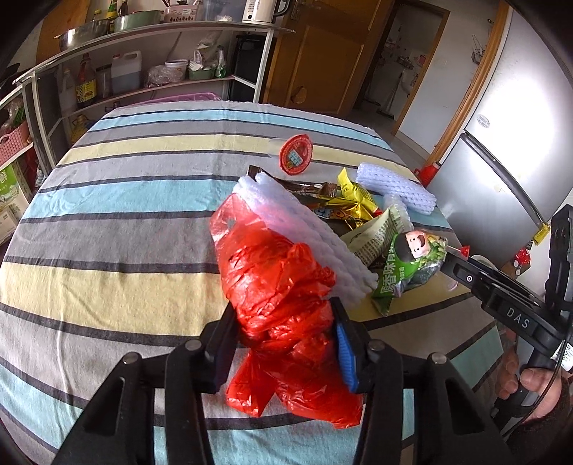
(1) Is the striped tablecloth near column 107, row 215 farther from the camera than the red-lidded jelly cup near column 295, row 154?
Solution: no
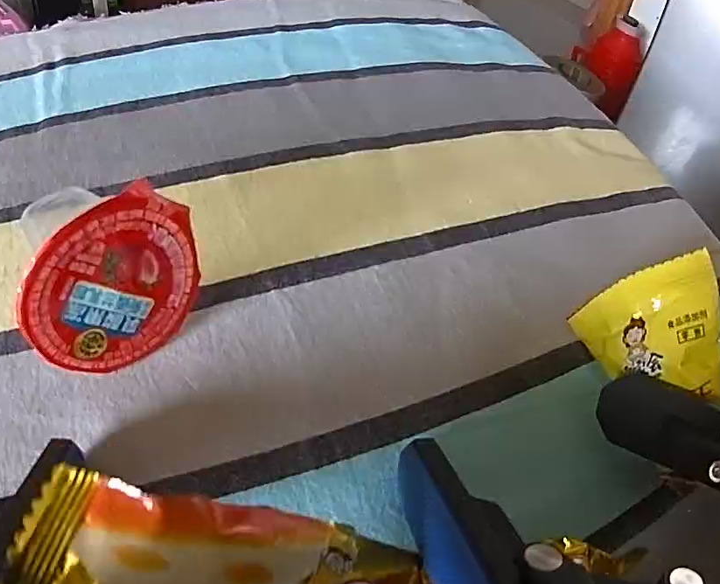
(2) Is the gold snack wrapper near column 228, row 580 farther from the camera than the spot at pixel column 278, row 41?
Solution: no
